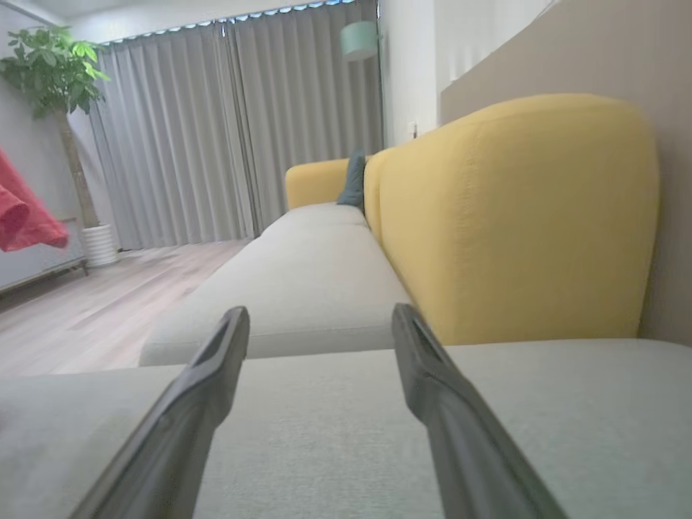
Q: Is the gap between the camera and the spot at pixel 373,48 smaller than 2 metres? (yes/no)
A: no
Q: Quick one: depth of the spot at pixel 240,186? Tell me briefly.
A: About 3.70 metres.
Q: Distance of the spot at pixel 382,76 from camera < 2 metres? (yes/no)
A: no
